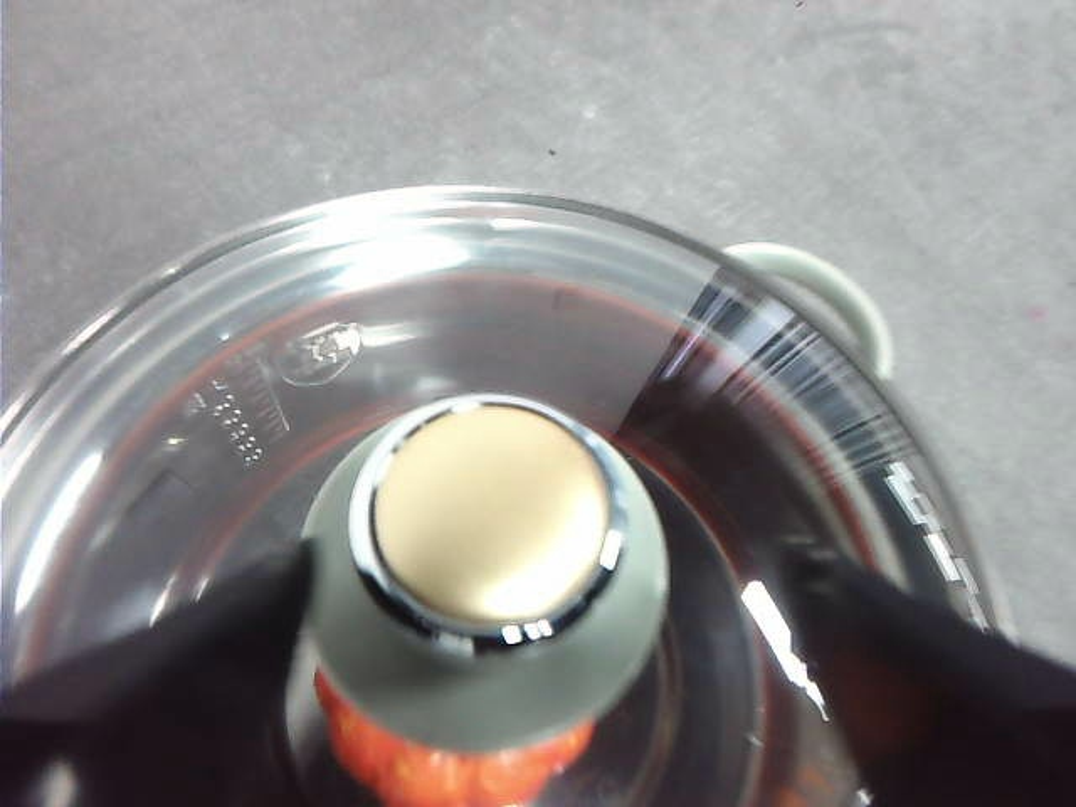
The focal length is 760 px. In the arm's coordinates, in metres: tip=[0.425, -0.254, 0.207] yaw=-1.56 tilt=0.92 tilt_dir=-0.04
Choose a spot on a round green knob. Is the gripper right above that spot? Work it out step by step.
Round green knob: pixel (486, 570)
Spot straight below the gripper: (549, 558)
Error right in the image ~ -0.011 m
Error up in the image ~ -0.003 m
Image right, in the arm's axes = (cos(yaw), sin(yaw)) = (cos(-1.56), sin(-1.56)) = (0.011, -1.000)
Image up, in the arm's axes = (-sin(yaw), cos(yaw)) = (1.000, 0.011)
Move = error right * image right + error up * image up = -0.011 * (0.011, -1.000) + (-0.003) * (1.000, 0.011) = (-0.003, 0.011) m
Goal = tip + move = (0.425, -0.254) + (-0.003, 0.011) = (0.422, -0.243) m
Distance to move = sqrt((-0.003)**2 + 0.011**2) = 0.011 m
Lined up (within 0.02 m)? 0.011 < 0.02, so yes
